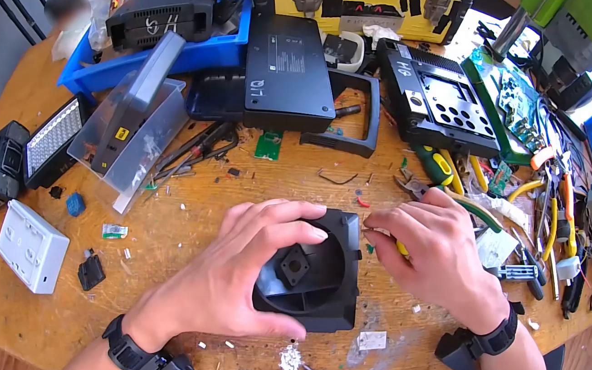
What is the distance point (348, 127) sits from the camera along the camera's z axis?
357mm

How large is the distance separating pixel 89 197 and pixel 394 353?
44.0 cm

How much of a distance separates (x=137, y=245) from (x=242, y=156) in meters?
0.169

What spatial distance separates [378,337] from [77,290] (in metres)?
0.384

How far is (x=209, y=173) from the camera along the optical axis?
327 millimetres

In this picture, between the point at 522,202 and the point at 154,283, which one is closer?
the point at 154,283

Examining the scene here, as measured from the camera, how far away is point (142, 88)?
0.199m

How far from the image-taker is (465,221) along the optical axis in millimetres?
223

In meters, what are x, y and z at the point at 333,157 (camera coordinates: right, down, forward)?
(0.046, -0.034, 0.339)

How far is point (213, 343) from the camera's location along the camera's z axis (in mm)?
257

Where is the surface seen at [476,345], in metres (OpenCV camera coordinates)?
(0.201, 0.168, 0.220)

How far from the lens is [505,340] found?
19.5 centimetres

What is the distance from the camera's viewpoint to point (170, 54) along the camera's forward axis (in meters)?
0.231

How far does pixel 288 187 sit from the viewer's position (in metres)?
0.324

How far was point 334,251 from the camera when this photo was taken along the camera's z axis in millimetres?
257

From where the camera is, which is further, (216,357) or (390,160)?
(390,160)

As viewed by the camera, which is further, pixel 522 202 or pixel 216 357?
pixel 522 202

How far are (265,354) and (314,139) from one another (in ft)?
0.816

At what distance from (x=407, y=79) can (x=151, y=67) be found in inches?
11.69

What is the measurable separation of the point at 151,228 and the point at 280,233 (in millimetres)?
188

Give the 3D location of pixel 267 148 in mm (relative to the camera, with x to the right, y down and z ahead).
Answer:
(-34, -45, 337)
